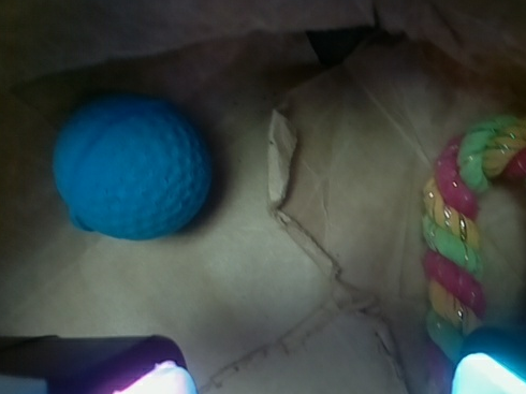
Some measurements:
- camera depth of the blue ball located at <132, 169> (centimetres): 8.6
- width of the blue ball located at <132, 169> (centimetres): 4.0
